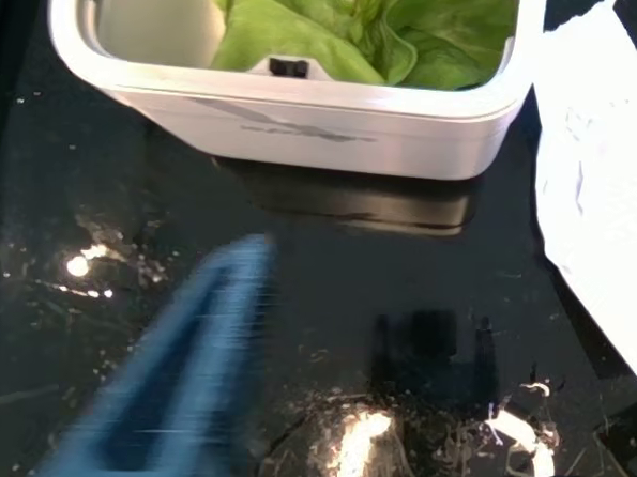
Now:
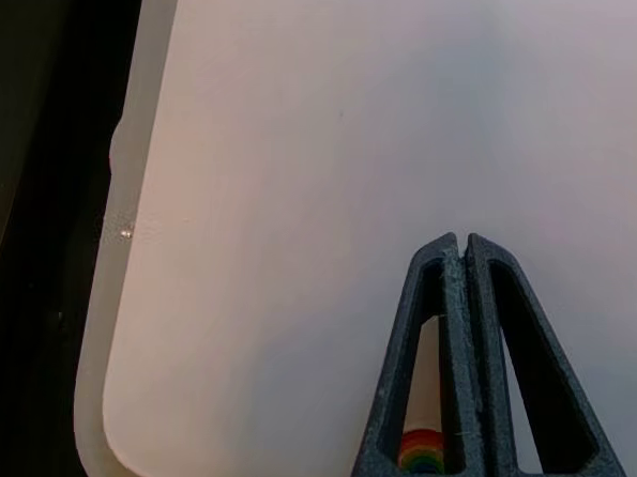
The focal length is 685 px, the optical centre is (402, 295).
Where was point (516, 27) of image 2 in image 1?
out of view
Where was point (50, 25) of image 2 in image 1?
out of view
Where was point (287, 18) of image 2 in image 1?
out of view
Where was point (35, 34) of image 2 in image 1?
out of view
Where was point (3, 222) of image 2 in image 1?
out of view
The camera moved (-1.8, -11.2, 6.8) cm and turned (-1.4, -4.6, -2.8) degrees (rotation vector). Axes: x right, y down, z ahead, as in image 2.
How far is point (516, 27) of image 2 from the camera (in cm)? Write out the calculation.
Match in image 1: out of view, so can't triangulate
Depth ~ 12.0 cm
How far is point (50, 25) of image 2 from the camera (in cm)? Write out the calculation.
Match in image 1: out of view, so can't triangulate
Depth ~ 24.9 cm
